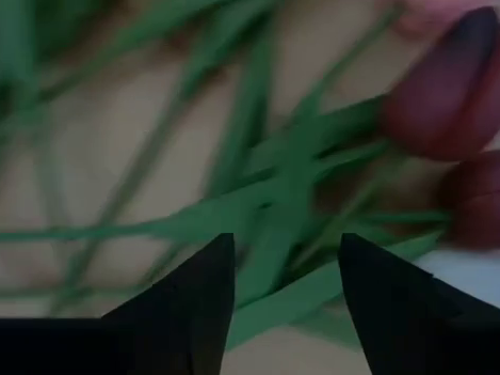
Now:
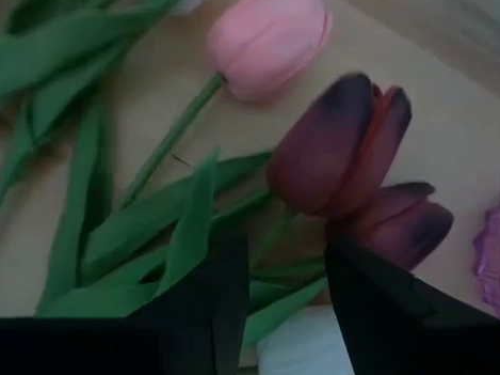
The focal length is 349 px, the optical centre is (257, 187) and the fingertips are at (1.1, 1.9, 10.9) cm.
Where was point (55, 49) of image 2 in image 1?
out of view
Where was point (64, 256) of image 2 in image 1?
[225, 167]
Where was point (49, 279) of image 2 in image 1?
[210, 185]
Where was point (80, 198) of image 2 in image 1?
[242, 118]
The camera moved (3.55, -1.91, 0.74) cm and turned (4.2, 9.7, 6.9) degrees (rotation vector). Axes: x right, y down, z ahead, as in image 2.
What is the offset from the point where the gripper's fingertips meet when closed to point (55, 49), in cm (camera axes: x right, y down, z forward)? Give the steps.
Match in image 1: out of view, so can't triangulate
Depth by eye ≈ 11.2 cm
Right of the camera = (x - centre x) * depth / focal length = (55 - 257) * 11.2 / 349 = -6.5 cm
Down from the camera = (y - centre y) * depth / focal length = (49 - 187) * 11.2 / 349 = -4.4 cm
Offset = (right, down, depth) - fingertips = (-6.5, -4.4, 11.2) - (1.1, 1.9, 10.9) = (-7.6, -6.3, 0.3) cm
Would closing now pinch that exact spot? no
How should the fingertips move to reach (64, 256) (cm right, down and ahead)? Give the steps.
Match in image 1: (225, 167)
Lens distortion: small
Corrected for the turn = (225, 167) rotated by (-4.2, -9.7, -6.9) degrees = (163, 200)
Parallax in x = 163 - 64 = 99 px
Pixels from centre = 163 - 257 = -94 px
Depth = (focal length * move right - pixels from centre * move ahead) / parallax = (349 * 3.55 - (-94) * 0.74) / 99 = (1238.95 - (-69.56)) / 99 = 1308.51 / 99 = 13.2 cm
Right of the camera = (x - centre x) * depth / focal length = (64 - 257) * 13.2 / 349 = -7.3 cm
Down from the camera = (y - centre y) * depth / focal length = (256 - 187) * 13.2 / 349 = 2.6 cm
Offset = (right, down, depth) - fingertips = (-7.3, 2.6, 13.2) - (1.1, 1.9, 10.9) = (-8.4, 0.7, 2.3) cm
Would closing now pinch that exact spot? no
